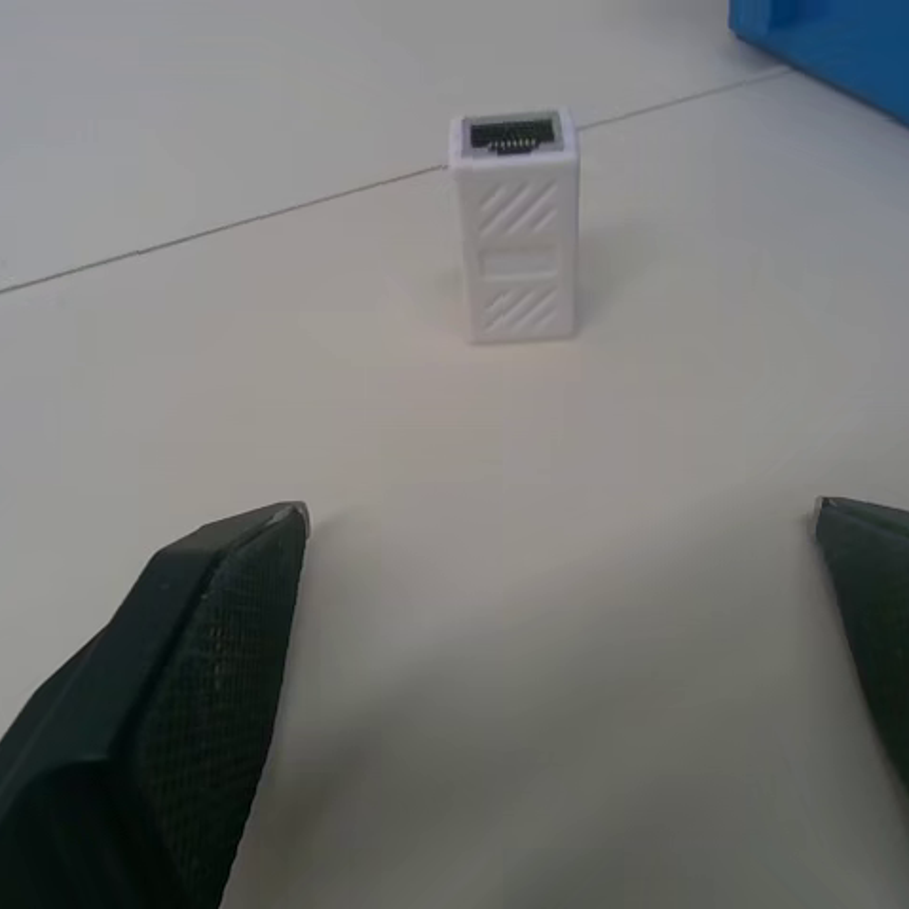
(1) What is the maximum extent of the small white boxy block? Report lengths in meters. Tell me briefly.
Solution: Looks like 0.038 meters.
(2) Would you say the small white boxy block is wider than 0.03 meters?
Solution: nope
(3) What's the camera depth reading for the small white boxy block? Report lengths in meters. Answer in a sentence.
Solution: The small white boxy block sits about 0.116 meters away.
